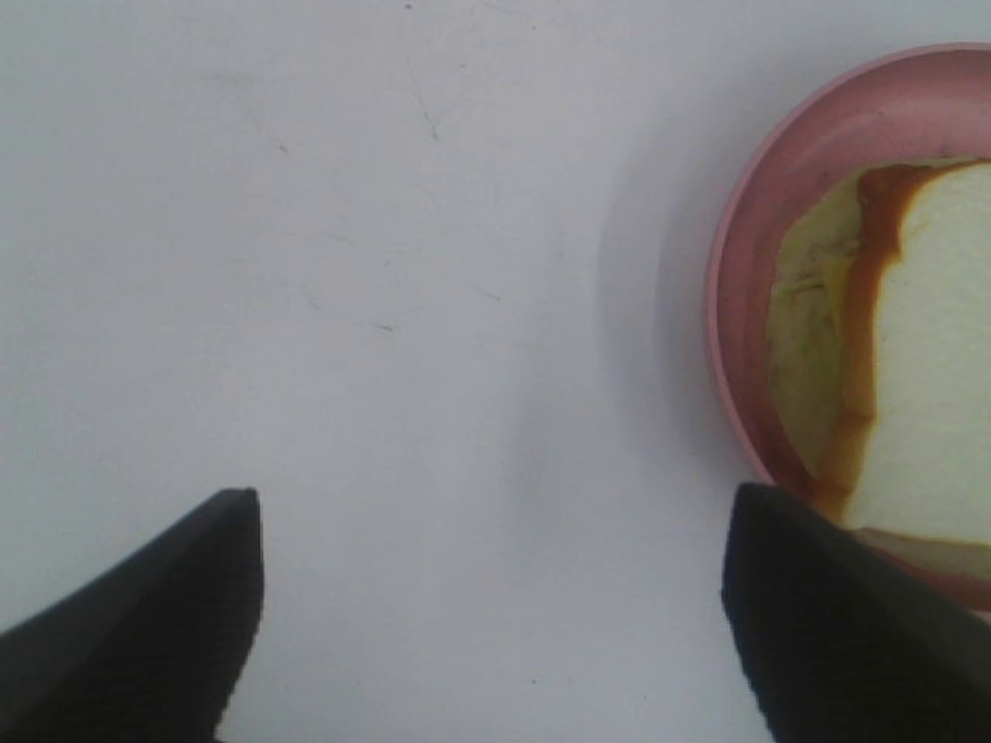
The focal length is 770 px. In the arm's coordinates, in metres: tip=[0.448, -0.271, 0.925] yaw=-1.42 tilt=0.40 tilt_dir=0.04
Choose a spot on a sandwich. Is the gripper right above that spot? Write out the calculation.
Sandwich: at (929, 356)
Spot straight below the gripper: (462, 435)
Error right in the image ~ 0.156 m
Error up in the image ~ 0.032 m
Image right, in the arm's axes = (cos(yaw), sin(yaw)) = (cos(-1.42), sin(-1.42)) = (0.150, -0.989)
Image up, in the arm's axes = (-sin(yaw), cos(yaw)) = (0.989, 0.150)
Move = error right * image right + error up * image up = 0.156 * (0.150, -0.989) + 0.032 * (0.989, 0.150) = (0.055, -0.149) m
Goal = tip + move = (0.448, -0.271) + (0.055, -0.149) = (0.503, -0.420) m
Length of the move = sqrt(0.055**2 + (-0.149)**2) = 0.159 m
Lined up (within 0.02 m)? 0.159 >= 0.02, so no
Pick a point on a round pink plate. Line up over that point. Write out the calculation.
Round pink plate: at (742, 277)
Spot straight below the gripper: (462, 435)
Error right in the image ~ 0.108 m
Error up in the image ~ 0.064 m
Image right, in the arm's axes = (cos(yaw), sin(yaw)) = (cos(-1.42), sin(-1.42)) = (0.150, -0.989)
Image up, in the arm's axes = (-sin(yaw), cos(yaw)) = (0.989, 0.150)
Move = error right * image right + error up * image up = 0.108 * (0.150, -0.989) + 0.064 * (0.989, 0.150) = (0.079, -0.097) m
Goal = tip + move = (0.448, -0.271) + (0.079, -0.097) = (0.527, -0.368) m
Length of the move = sqrt(0.079**2 + (-0.097)**2) = 0.125 m
Lined up before moving (within 0.02 m)? 0.125 >= 0.02, so no
